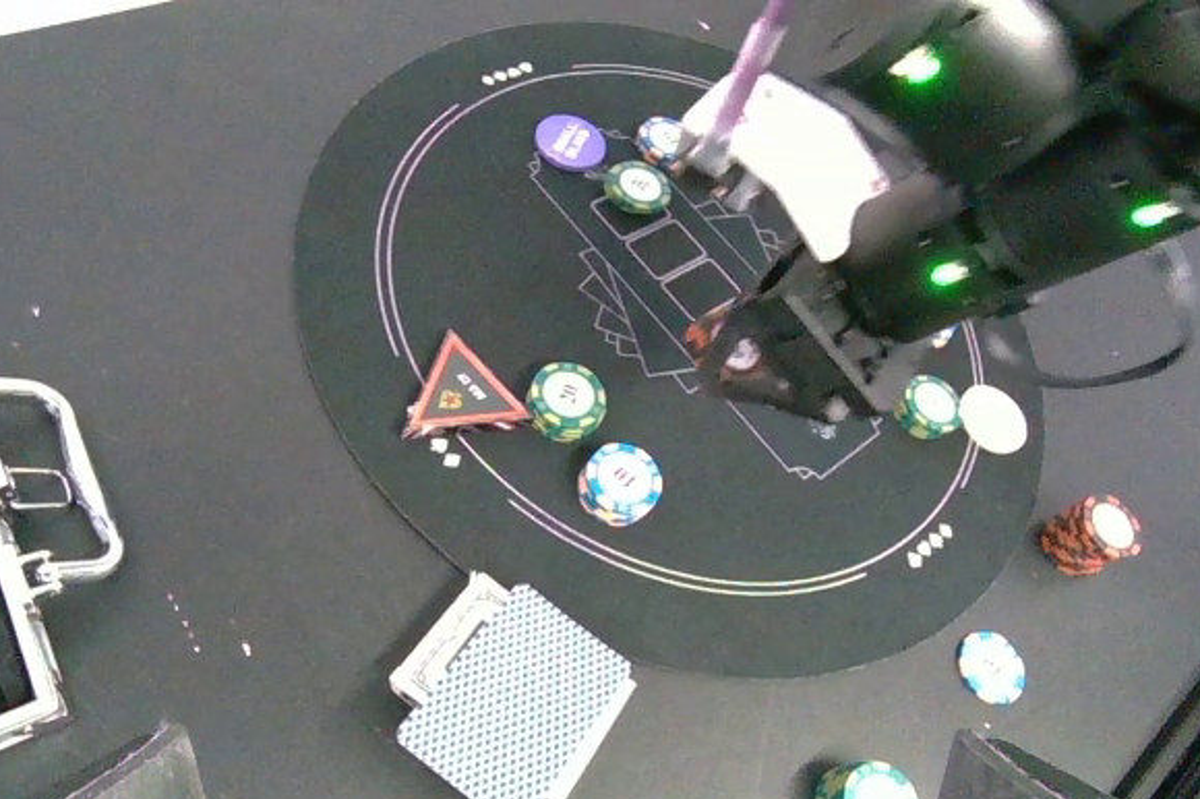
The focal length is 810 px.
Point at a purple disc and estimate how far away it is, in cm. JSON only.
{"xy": [570, 143], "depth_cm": 52.8}
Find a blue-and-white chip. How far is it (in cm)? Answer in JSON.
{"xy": [992, 671], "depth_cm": 44.1}
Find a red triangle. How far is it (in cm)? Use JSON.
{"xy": [464, 394], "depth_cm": 42.3}
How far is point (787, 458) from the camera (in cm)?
46.8
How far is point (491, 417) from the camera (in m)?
0.420
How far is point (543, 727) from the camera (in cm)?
34.0
